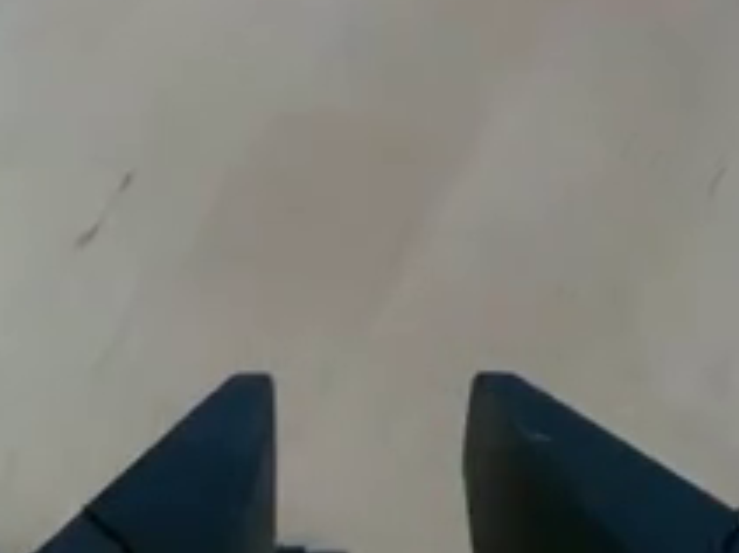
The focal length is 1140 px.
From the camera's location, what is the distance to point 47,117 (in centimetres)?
26.8

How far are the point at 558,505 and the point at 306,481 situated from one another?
178 millimetres

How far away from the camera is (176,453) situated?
86 millimetres

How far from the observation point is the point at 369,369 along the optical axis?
0.868ft

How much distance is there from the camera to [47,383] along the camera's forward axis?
246 millimetres

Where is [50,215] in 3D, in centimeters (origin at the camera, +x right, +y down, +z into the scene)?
(-7.5, -1.4, 26.0)

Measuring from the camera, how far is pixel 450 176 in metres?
0.29

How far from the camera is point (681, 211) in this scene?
29.9 centimetres

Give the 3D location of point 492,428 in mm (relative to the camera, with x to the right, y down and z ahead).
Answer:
(10, 13, 97)

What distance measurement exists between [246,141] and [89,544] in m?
0.21

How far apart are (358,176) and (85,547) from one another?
216 millimetres

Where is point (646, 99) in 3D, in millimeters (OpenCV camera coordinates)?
(73, -47, 308)

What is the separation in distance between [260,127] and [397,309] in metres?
0.06

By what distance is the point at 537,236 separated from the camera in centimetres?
28.7

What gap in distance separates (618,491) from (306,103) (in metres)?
0.21

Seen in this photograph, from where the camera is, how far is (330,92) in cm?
28.8

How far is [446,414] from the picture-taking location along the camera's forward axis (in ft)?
0.87

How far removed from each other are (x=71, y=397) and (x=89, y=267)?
31 mm
